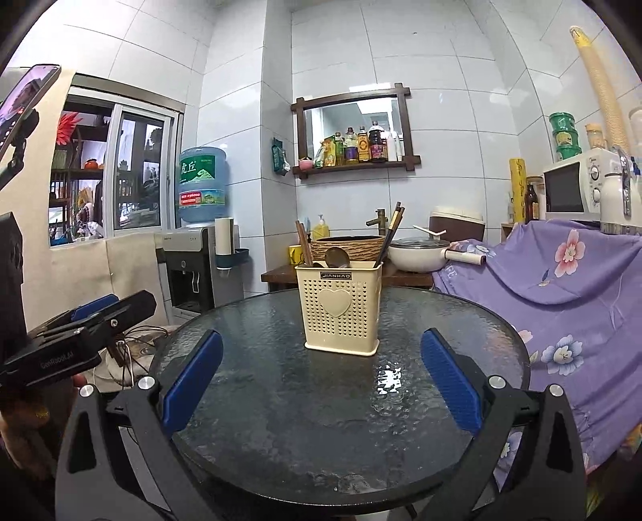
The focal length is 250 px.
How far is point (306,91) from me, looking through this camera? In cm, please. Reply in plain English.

The estimated depth of point (306,91) from the camera is 143.2 cm.

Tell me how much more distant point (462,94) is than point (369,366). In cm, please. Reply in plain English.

Taking point (369,366) as the reference, point (462,94) is farther away by 73.0 cm.

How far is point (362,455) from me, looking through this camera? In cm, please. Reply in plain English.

In camera coordinates, point (362,455) has a depth of 19.2 cm.

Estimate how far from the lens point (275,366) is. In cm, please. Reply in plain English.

The picture puts point (275,366) at a depth of 38.4 cm.

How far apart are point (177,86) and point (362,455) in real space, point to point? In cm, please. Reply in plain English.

As the crow flies, point (177,86) to point (362,455) is 179.6 cm.

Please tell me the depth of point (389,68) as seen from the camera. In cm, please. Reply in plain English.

Point (389,68) appears at a camera distance of 122.1 cm.

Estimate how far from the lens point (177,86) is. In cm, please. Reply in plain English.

Relative to the camera, point (177,86) sits at a depth of 105.3 cm.

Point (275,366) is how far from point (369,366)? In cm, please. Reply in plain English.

Between point (369,366) and point (275,366), the distance is 15.7 cm.

